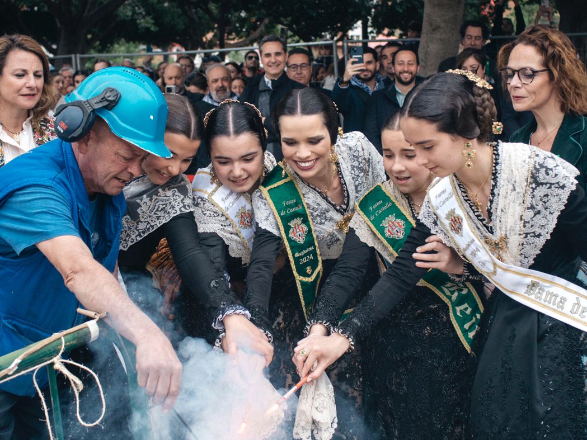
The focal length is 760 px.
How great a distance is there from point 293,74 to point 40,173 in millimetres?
5692

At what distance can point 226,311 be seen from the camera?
110 inches

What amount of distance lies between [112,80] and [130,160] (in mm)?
246

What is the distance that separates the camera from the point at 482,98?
2.60 meters

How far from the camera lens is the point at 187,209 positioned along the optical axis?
3.13 m

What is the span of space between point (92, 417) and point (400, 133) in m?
1.62

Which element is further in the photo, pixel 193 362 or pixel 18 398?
pixel 193 362

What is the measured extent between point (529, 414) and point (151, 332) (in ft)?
4.18

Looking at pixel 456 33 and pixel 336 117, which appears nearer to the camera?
pixel 336 117

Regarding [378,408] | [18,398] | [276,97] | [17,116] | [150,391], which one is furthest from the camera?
[276,97]

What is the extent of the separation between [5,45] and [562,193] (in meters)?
2.72

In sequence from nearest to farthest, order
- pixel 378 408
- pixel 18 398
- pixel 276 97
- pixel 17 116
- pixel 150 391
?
pixel 150 391
pixel 18 398
pixel 378 408
pixel 17 116
pixel 276 97

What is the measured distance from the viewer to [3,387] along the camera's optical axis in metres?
2.30

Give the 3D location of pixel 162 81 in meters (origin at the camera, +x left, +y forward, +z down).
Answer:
(1.84, 10.74, -1.94)

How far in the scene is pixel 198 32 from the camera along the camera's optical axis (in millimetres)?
25980

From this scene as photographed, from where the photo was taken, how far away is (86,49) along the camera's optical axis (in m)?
23.0

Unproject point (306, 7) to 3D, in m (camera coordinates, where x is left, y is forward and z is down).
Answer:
(-0.38, 22.34, -6.20)

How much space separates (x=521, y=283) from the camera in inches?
100

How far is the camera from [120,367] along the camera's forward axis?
9.12ft

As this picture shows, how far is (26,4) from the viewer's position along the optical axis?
23922 mm

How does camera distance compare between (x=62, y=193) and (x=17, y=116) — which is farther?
(x=17, y=116)

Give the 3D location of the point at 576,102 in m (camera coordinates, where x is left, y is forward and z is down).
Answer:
(-1.20, 3.24, -0.50)

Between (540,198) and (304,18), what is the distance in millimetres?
21181
